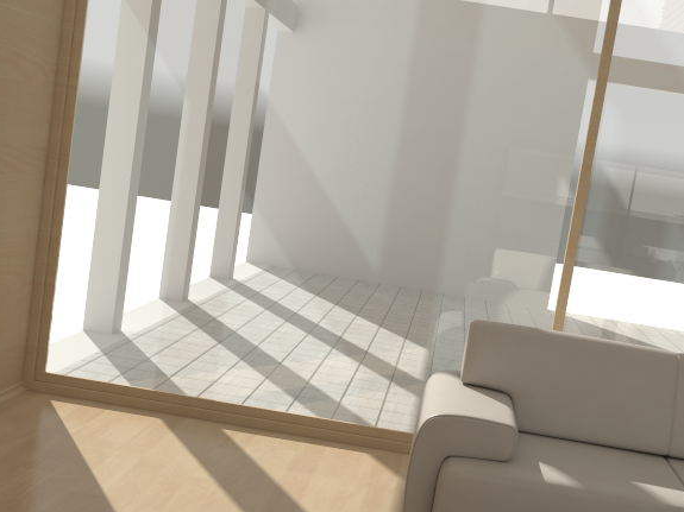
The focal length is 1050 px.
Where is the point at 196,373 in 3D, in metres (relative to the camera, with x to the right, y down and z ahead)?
(-0.74, 0.60, 5.43)

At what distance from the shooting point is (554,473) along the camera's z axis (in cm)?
378

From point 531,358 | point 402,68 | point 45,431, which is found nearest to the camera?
point 531,358

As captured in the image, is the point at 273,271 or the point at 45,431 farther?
the point at 273,271

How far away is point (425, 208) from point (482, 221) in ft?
0.95

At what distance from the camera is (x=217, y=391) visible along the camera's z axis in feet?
17.8

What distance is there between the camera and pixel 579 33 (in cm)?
508

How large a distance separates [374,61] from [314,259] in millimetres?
1020

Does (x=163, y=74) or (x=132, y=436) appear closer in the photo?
(x=132, y=436)

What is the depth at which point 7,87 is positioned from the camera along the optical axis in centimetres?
483

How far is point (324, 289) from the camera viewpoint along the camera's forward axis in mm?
5321

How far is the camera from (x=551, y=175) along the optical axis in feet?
16.9

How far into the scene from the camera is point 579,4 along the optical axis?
16.6ft

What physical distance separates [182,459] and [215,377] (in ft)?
2.51

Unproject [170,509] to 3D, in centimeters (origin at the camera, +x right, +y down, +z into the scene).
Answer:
(-66, 98, 407)

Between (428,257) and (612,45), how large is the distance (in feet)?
4.42

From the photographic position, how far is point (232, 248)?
536 cm

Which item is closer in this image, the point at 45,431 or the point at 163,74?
the point at 45,431

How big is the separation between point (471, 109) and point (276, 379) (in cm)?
167

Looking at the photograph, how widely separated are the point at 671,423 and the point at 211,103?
2685mm

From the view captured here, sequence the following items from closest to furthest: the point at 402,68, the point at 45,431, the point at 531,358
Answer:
1. the point at 531,358
2. the point at 45,431
3. the point at 402,68

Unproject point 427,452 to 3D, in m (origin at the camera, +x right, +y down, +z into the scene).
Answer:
(0.32, 0.72, 3.85)

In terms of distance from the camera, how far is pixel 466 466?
376 cm
